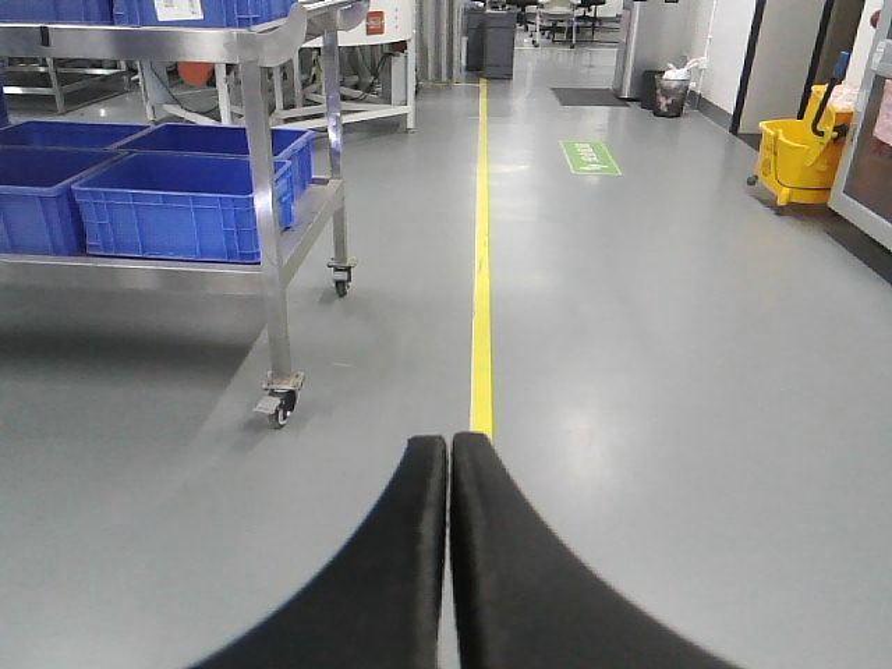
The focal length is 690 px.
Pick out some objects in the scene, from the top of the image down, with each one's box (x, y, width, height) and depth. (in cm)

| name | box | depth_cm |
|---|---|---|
| metal rack cart | [0, 0, 368, 428] | 131.3 |
| yellow mop bucket | [747, 53, 106, 160] | 307.7 |
| blue plastic crate | [0, 121, 149, 27] | 211.7 |
| blue plastic crate | [118, 124, 197, 75] | 193.5 |
| blue plastic crate | [0, 148, 118, 107] | 155.9 |
| blue plastic crate | [74, 153, 220, 110] | 156.3 |

